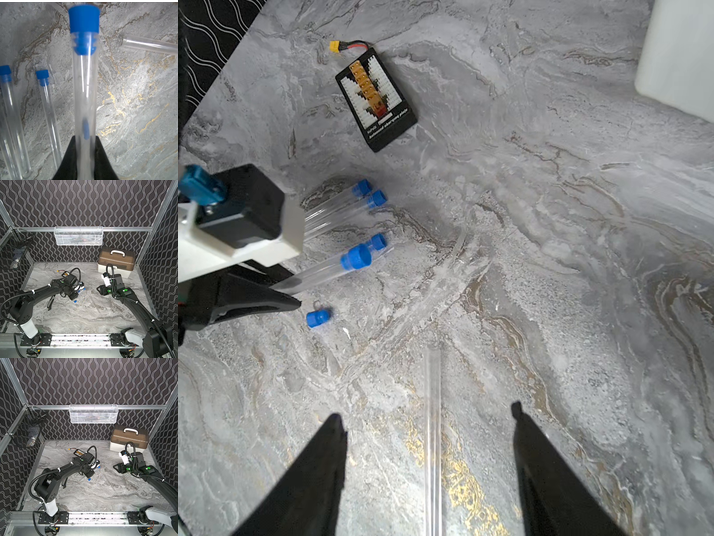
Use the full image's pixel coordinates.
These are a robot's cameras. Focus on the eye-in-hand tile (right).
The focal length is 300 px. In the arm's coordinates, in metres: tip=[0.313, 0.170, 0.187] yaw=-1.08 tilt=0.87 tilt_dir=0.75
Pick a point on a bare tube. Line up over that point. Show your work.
Bare tube: pixel (432, 394)
Where the gripper would land: (494, 406)
Offset right in the picture: about -0.055 m
Offset up in the picture: about 0.008 m
Picture right, in the arm's axes = (cos(yaw), sin(yaw)) = (cos(-1.08), sin(-1.08)) = (0.471, -0.882)
Picture up, in the arm's axes = (-sin(yaw), cos(yaw)) = (0.882, 0.471)
Move = offset right * picture right + offset up * picture up = -0.055 * (0.471, -0.882) + 0.008 * (0.882, 0.471) = (-0.019, 0.052) m
New position = tip + move = (0.313, 0.170) + (-0.019, 0.052) = (0.294, 0.222) m
Distance to move = sqrt((-0.019)^2 + 0.052^2) = 0.055 m
Already lined up (within 0.02 m)? 0.055 >= 0.02, so no
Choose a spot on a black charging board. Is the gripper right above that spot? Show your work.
Black charging board: pixel (376, 104)
Where the gripper would land: (494, 406)
Offset right in the picture: about -0.124 m
Offset up in the picture: about 0.321 m
Picture right, in the arm's axes = (cos(yaw), sin(yaw)) = (cos(-1.08), sin(-1.08)) = (0.471, -0.882)
Picture up, in the arm's axes = (-sin(yaw), cos(yaw)) = (0.882, 0.471)
Move = offset right * picture right + offset up * picture up = -0.124 * (0.471, -0.882) + 0.321 * (0.882, 0.471) = (0.225, 0.261) m
New position = tip + move = (0.313, 0.170) + (0.225, 0.261) = (0.538, 0.431) m
Distance to move = sqrt(0.225^2 + 0.261^2) = 0.345 m
Lined up (within 0.02 m)? 0.345 >= 0.02, so no
